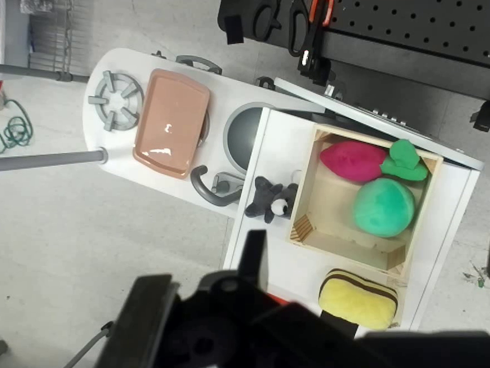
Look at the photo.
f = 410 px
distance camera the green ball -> approximately 41.2 cm
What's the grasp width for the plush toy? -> approximately 5.2 cm
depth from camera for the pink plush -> approximately 41.9 cm
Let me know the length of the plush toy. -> approximately 8.9 cm
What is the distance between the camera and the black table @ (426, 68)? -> approximately 55.6 cm
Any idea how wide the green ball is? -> approximately 6.2 cm
